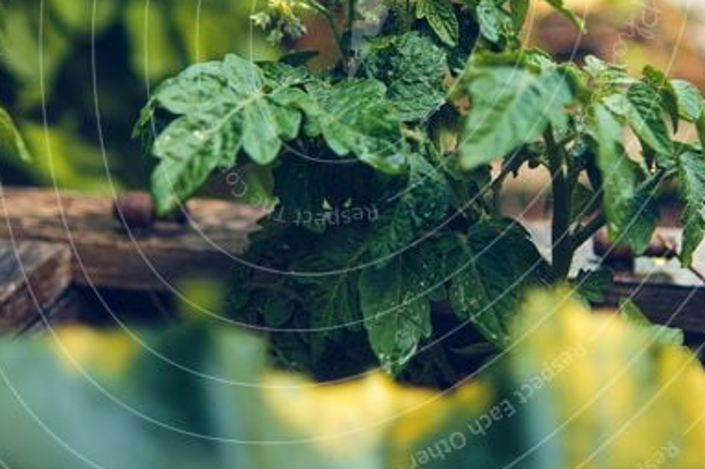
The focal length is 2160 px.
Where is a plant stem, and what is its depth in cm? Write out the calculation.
Location: (558, 210)
Endpoints: (549, 129), (562, 280)
Span in pixels = sqrt((562 - 549)^2 + (280 - 129)^2) = 152 px
Real span: about 9.7 cm
Depth = focal length * real span / span in pixels = 2160 * 9.7 / 152 = 137.8 cm
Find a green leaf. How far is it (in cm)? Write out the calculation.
Location: (219, 122)
Endpoints: (151, 177), (300, 68)
Span in pixels = sqrt((300 - 151)^2 + (177 - 68)^2) = 185 px
Real span: about 10.7 cm
Depth = focal length * real span / span in pixels = 2160 * 10.7 / 185 = 124.9 cm
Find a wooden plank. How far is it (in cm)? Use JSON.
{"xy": [98, 234], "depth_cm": 163.8}
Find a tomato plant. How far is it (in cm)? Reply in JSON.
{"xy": [435, 149], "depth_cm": 136.4}
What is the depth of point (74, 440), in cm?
94.1
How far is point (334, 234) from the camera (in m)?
1.387
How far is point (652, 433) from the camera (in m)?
1.001
